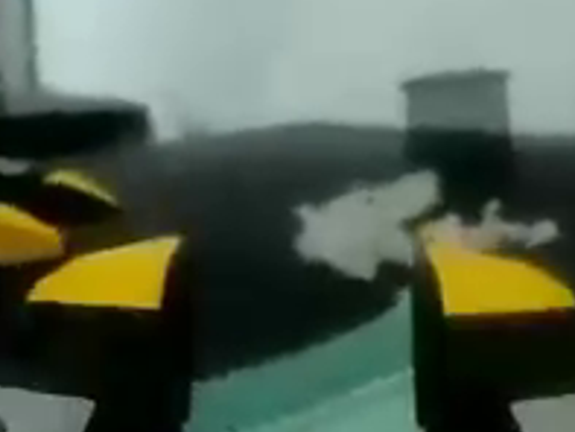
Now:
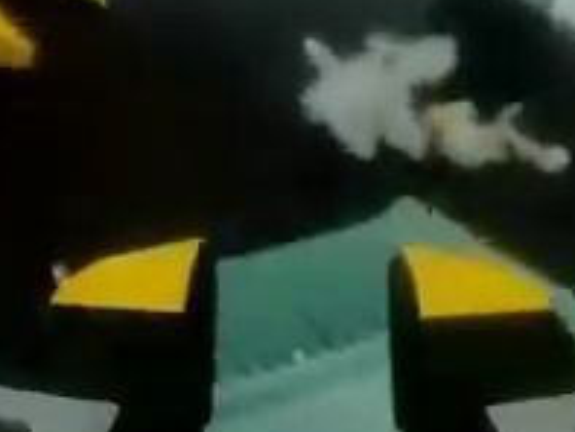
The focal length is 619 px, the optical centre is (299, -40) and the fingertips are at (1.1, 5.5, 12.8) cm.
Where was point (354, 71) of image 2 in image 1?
[338, 212]
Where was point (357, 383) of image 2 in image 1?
[378, 409]
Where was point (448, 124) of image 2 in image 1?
[438, 234]
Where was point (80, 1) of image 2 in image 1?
[94, 204]
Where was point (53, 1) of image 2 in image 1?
[71, 208]
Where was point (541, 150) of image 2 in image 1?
[528, 228]
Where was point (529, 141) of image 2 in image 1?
[515, 225]
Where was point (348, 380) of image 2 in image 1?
[369, 408]
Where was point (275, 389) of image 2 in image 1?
[298, 427]
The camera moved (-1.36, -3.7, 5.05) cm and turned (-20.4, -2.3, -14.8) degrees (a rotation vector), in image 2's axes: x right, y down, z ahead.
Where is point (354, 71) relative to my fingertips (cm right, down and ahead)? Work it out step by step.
Match in image 1: (338, 212)
Lens distortion: too large to triangulate
Estimated depth ≈ 31.4 cm
Right of the camera = (x − centre x) × depth ÷ focal length = (354 − 299) × 31.4 ÷ 619 = 2.8 cm
Down from the camera = (y − centre y) × depth ÷ focal length = (71 − (-40)) × 31.4 ÷ 619 = 5.6 cm
Offset = (right, down, depth) − fingertips = (2.8, 5.6, 31.4) − (1.1, 5.5, 12.8) = (1.7, 0.1, 18.6) cm
Between the fingers? no
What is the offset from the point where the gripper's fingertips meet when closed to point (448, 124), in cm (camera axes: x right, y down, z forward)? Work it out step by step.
Match in image 1: (438, 234)
Lens distortion: too large to triangulate
Estimated depth ≈ 32.8 cm
Right of the camera ≈ 8.2 cm
Down from the camera ≈ 9.1 cm
Offset = (right, down, depth) − fingertips = (8.2, 9.1, 32.8) − (1.1, 5.5, 12.8) = (7.1, 3.6, 20.0) cm
Between the fingers? no
